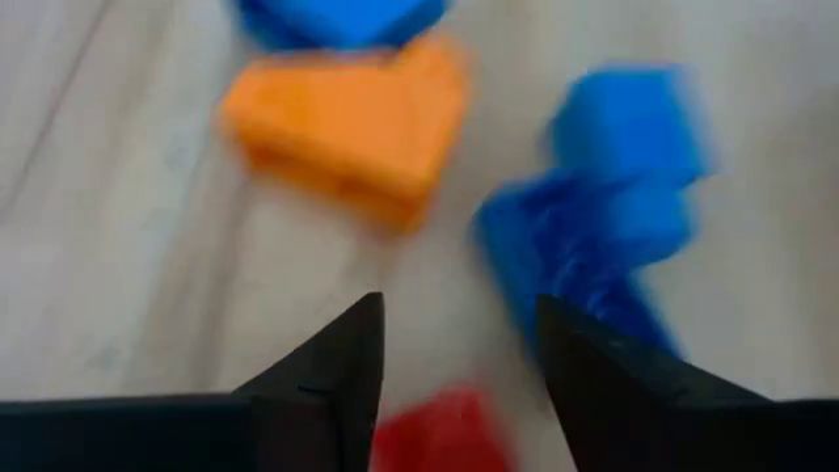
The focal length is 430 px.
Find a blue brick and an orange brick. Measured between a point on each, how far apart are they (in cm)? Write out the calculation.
Blue brick: at (608, 201), depth ≈ 11.8 cm
Orange brick: at (351, 119), depth ≈ 11.2 cm
Offset in the image plane ≈ 7.4 cm
Depth offset = 11.8 - 11.2 = 0.6 cm
Total distance = √(offset in the image plane² + depth offset²) = √(7.4² + 0.6²) = 7.4 cm
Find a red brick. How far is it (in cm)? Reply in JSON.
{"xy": [439, 430], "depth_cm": 11.3}
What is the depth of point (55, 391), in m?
0.112
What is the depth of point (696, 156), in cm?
12.0
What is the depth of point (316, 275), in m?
0.129
